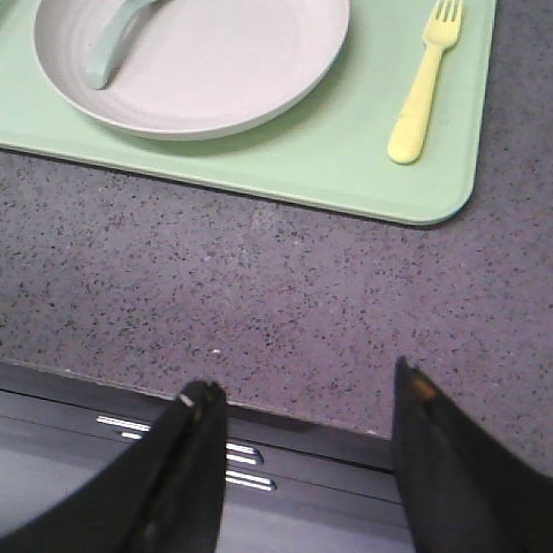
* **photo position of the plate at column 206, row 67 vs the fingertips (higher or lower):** Higher.
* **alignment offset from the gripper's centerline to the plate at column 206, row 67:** 70 millimeters to the left, 59 millimeters up.
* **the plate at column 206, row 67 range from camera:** 416 millimeters.
